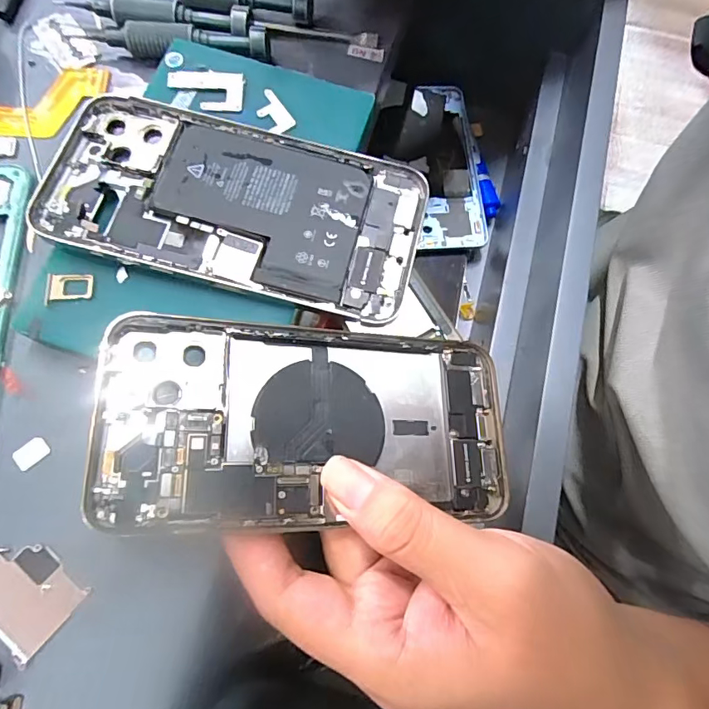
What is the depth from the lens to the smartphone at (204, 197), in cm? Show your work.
Opposite edges: (52, 159), (415, 255)
True size across the view: about 16.5 cm
Size in the image = sqrt((415 - 52)^2 + (255 - 159)^2) = 375 px
Focal length: about 470 px
Distance = focal length * true size / size in the image = 470 * 16.5 / 375 = 20.7 cm
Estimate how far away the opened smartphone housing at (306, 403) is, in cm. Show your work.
Opposite edges: (90, 421), (501, 421)
True size across the view: about 16.3 cm
Size in the image = 501 - 90 = 411 px
Distance = focal length * true size / size in the image = 470 * 16.3 / 411 = 18.6 cm
